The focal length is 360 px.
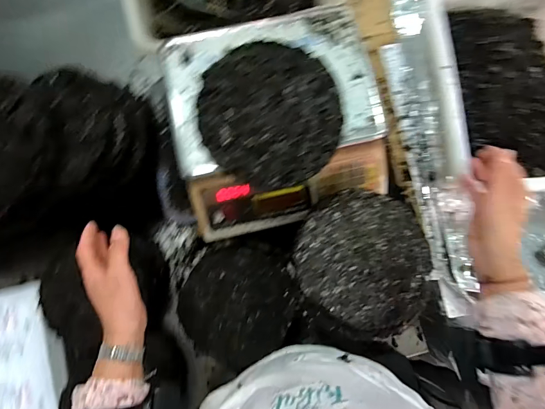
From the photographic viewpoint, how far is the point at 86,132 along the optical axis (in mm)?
586

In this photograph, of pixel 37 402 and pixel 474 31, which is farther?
pixel 37 402

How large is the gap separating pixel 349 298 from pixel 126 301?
0.313 metres

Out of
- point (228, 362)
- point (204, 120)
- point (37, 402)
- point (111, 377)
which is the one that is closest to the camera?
point (111, 377)

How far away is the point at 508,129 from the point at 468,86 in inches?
3.88

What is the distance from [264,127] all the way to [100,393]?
1.220 ft

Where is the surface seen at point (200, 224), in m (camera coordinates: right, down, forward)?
(-0.125, 0.034, 0.624)

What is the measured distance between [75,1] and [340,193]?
3.730ft

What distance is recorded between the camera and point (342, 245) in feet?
1.852

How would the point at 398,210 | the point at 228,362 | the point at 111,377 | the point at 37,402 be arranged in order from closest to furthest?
the point at 111,377, the point at 398,210, the point at 228,362, the point at 37,402

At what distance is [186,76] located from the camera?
1.896 feet

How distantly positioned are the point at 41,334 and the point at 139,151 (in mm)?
455

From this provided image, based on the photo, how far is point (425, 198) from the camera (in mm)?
649

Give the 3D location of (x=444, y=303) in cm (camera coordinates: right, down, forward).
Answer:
(30.0, 17.3, 63.1)

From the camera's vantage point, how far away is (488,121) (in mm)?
602

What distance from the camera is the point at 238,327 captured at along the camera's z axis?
665mm

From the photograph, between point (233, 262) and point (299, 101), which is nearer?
point (299, 101)

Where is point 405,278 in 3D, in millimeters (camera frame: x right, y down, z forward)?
(204, 112, 552)

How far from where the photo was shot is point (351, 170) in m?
0.604

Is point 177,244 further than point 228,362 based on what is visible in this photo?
Yes

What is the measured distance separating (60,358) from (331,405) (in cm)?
63.0

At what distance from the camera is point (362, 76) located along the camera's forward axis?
57.4cm

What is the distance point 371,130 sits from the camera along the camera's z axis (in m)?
0.565
